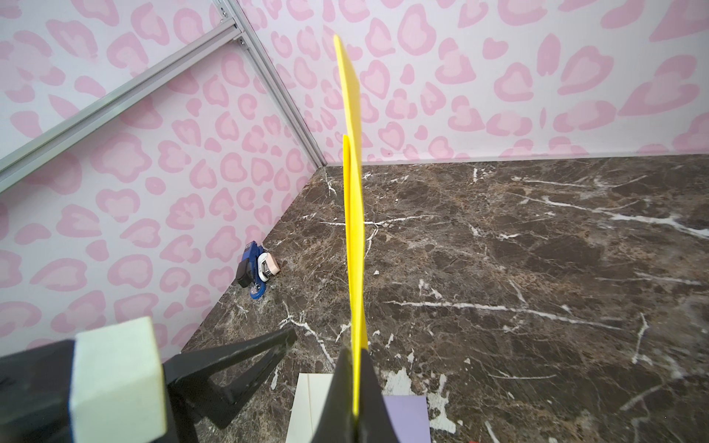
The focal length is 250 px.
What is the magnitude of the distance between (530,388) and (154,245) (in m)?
0.69

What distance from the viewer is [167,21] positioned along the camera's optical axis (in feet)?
1.63

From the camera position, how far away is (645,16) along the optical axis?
314 millimetres

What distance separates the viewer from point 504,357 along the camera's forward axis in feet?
0.98

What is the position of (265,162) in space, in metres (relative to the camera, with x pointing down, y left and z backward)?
(-0.156, 0.243, -0.700)

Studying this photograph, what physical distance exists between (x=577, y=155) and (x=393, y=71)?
0.37m

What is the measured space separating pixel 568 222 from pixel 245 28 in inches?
29.18

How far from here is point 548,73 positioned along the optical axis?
396 millimetres

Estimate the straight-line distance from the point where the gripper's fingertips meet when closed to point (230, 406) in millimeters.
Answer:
124

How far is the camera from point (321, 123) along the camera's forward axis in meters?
0.71

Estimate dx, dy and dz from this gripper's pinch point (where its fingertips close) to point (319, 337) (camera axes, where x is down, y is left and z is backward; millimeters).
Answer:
(132, 55, -328)

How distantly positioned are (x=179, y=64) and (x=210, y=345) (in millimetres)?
542

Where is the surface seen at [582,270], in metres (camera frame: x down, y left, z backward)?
(0.058, -0.301, -0.322)

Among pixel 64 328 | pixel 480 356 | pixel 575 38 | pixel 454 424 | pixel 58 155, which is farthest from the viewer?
pixel 64 328

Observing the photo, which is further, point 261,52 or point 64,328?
point 261,52

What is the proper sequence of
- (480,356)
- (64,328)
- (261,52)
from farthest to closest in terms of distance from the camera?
(261,52)
(64,328)
(480,356)

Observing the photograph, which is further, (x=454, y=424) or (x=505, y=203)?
(x=505, y=203)

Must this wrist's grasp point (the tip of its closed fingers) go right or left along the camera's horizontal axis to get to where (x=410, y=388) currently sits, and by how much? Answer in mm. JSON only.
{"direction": "right", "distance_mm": 75}

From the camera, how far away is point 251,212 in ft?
2.26

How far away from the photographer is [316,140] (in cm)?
77.9

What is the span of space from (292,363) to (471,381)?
0.27 m

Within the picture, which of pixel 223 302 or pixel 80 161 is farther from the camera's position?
pixel 223 302

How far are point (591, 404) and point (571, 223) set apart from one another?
223 millimetres

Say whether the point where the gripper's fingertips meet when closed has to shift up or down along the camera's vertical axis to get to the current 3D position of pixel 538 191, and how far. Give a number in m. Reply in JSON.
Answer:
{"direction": "up", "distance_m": 0.100}

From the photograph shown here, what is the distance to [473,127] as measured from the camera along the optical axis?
20.21 inches

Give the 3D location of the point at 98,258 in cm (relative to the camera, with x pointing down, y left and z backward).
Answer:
(6.4, 48.4, -47.2)

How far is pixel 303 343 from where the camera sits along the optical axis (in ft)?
1.40
